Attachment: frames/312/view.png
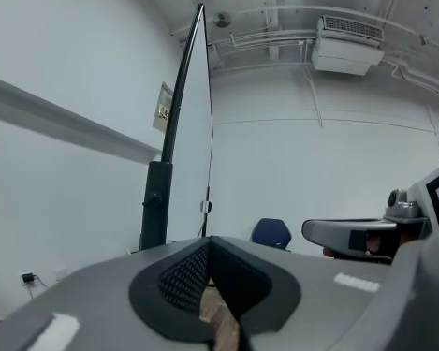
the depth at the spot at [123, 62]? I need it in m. Approx. 0.80 m.
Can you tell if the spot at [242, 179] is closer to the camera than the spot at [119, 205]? No.
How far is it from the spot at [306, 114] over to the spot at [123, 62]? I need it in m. Approx. 2.27 m.
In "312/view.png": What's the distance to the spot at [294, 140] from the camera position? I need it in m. Approx. 1.82 m.
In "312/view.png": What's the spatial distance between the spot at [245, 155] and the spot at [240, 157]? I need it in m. Approx. 0.06 m.
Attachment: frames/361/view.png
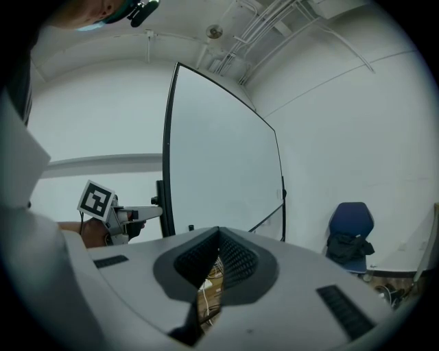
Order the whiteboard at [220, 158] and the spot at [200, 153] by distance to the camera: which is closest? The spot at [200, 153].
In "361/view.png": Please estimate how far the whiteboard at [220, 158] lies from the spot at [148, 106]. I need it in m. Approx. 1.12 m.
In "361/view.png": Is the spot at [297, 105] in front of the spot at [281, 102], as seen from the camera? Yes.
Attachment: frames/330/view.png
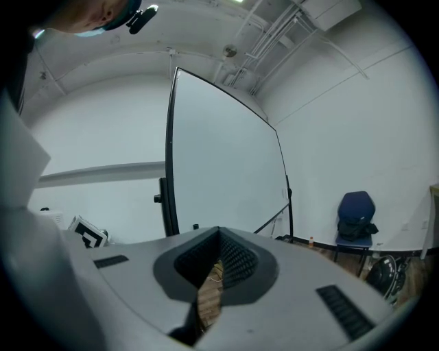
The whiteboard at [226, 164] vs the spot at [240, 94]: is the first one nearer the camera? Yes.
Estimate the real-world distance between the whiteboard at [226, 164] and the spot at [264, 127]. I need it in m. Approx. 0.67 m.
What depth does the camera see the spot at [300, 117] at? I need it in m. Approx. 1.28 m.
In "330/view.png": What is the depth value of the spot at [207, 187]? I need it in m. Approx. 0.38 m.
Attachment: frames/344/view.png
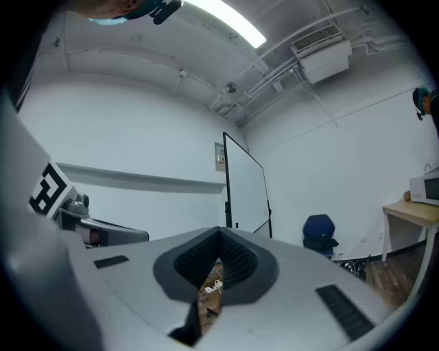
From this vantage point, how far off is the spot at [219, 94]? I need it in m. Approx. 1.68 m.
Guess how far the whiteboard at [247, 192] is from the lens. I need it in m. Approx. 0.98 m.
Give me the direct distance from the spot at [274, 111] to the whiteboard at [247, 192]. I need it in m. Approx. 2.08 m.
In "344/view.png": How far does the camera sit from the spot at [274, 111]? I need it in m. Approx. 1.95 m.
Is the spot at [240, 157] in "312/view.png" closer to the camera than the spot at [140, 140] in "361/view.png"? No.
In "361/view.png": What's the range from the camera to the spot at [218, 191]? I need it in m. Approx. 0.44 m.
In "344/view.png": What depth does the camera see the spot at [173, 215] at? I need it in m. Approx. 1.17 m.
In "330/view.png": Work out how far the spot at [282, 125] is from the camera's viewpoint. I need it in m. Approx. 1.60 m.
